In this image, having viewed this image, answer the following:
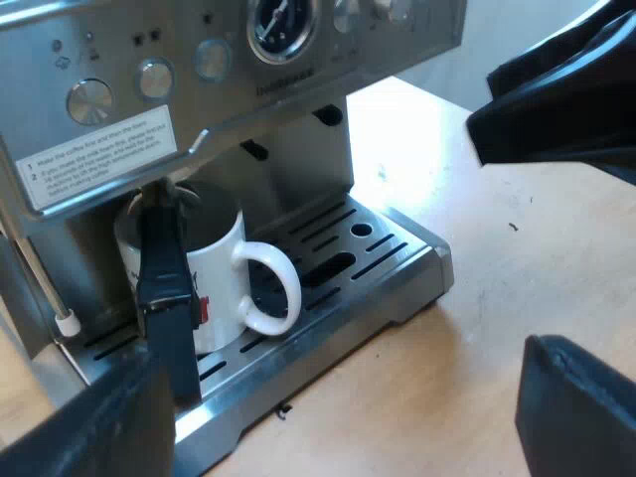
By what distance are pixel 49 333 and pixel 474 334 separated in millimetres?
334

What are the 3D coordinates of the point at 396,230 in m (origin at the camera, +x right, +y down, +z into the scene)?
(0.061, -0.021, 0.527)

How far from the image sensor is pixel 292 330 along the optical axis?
0.442m

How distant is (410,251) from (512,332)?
11.3 cm

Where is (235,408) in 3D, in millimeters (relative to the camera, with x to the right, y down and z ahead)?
(-61, 104, 405)

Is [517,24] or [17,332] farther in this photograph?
[517,24]

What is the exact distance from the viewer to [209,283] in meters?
0.382

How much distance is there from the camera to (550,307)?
1.773 feet

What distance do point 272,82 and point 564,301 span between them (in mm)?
363

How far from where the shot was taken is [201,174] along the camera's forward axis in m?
0.443

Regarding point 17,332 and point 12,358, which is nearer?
point 17,332

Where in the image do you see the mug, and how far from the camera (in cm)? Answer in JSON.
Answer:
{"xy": [214, 273], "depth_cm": 37.9}

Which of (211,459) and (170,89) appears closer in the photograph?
(170,89)

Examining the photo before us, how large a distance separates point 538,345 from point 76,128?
20.7 centimetres

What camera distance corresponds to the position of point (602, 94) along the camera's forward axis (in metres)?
0.205

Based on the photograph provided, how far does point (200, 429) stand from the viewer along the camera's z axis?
1.275 ft

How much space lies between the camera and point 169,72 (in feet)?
0.866

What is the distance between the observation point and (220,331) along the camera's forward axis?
0.417 metres
